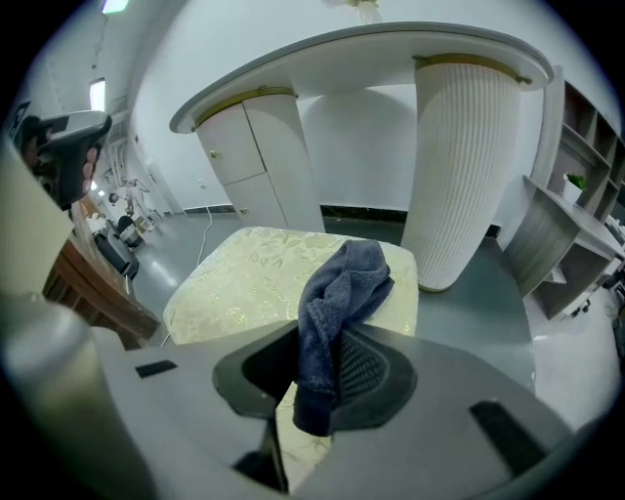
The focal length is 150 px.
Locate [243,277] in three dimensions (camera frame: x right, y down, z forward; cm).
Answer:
(-9.5, 3.7, 18.3)

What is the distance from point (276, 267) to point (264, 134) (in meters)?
0.429

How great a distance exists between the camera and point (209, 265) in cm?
22.1

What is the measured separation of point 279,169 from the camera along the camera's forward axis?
18.07 inches

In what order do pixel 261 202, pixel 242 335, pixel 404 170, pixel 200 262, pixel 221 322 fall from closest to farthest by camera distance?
1. pixel 242 335
2. pixel 221 322
3. pixel 261 202
4. pixel 404 170
5. pixel 200 262

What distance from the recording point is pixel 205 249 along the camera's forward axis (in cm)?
111.1

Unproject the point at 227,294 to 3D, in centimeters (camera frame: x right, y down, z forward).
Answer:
(-11.2, 5.6, 16.8)

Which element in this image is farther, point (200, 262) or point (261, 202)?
point (200, 262)

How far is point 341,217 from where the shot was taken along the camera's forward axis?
40.23 inches

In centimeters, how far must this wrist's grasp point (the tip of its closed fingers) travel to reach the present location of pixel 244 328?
7.5

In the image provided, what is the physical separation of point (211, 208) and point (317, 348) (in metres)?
2.094

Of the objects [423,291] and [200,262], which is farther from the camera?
[200,262]

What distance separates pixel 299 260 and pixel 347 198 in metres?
0.827

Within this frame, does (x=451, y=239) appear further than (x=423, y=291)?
No

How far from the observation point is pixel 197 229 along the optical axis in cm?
146.2

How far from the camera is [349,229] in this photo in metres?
0.934

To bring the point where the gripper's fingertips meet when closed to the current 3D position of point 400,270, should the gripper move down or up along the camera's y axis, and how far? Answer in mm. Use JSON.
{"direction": "up", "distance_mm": 30}

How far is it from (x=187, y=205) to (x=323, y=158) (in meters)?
2.418

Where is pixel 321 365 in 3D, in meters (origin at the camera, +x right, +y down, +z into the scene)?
(0.004, 0.076, 0.082)

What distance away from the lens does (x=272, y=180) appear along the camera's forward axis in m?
0.468

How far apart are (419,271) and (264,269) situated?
561 mm

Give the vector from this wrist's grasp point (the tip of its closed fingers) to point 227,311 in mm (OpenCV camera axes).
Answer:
(-96, 18, 44)

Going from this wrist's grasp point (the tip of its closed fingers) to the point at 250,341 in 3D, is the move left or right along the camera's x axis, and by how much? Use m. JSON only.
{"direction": "left", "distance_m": 0.028}

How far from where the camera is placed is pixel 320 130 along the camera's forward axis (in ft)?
2.197

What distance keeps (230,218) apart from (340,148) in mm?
1280

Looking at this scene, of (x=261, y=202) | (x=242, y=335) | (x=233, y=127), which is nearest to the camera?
(x=242, y=335)

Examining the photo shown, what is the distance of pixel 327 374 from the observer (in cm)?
8.1
